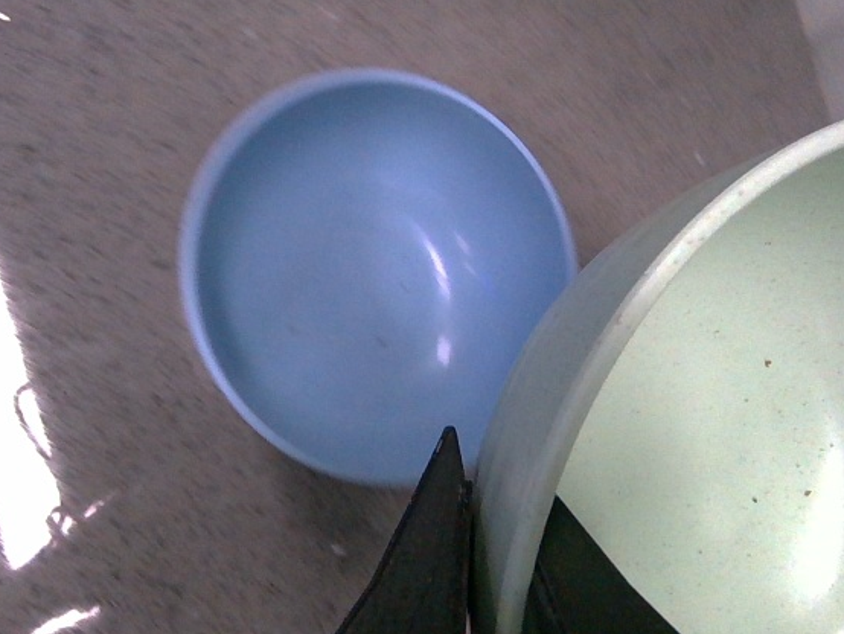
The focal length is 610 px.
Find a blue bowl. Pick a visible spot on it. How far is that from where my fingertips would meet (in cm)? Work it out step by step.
Where the fingertips would meet: at (455, 445), depth ~ 10.0 cm
Blue bowl: at (378, 255), depth ~ 24.6 cm
Ahead = object depth - fingertip depth = 24.6 - 10.0 = 14.6 cm
Right of the fingertips ~ -1.9 cm
Down from the fingertips ~ -4.4 cm
Straight-line distance = sqrt(ahead**2 + right**2 + down**2) = sqrt(14.6**2 + (-1.9)**2 + (-4.4)**2) = 15.4 cm
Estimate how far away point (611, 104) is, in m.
0.322
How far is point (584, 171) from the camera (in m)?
0.306
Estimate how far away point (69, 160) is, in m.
0.212
